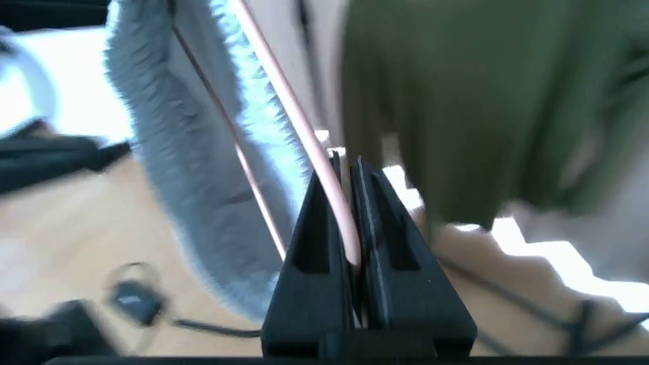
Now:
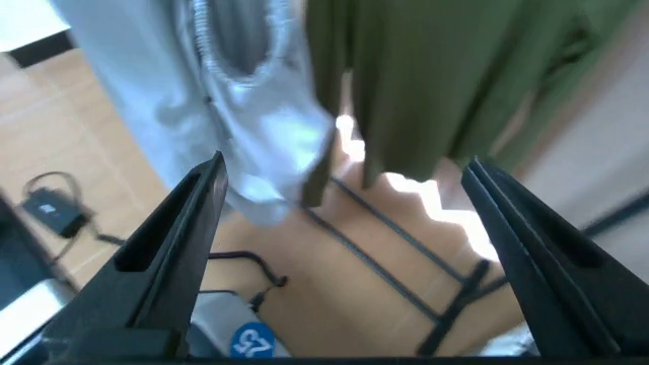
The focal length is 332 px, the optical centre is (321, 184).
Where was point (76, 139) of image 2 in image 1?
[150, 229]
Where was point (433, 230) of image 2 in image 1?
[514, 270]
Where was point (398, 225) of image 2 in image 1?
[473, 272]
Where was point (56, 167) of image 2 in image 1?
[137, 258]
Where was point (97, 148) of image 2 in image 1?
[168, 235]
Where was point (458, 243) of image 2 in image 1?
[549, 282]
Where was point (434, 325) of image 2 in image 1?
out of view
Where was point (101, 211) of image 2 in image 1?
[177, 295]
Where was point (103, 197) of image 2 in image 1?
[178, 281]
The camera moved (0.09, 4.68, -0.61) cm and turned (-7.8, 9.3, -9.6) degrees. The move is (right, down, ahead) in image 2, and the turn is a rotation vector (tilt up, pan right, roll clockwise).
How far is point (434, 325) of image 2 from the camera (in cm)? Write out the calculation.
In image 1: out of view, so can't triangulate
Depth ≈ 95.3 cm
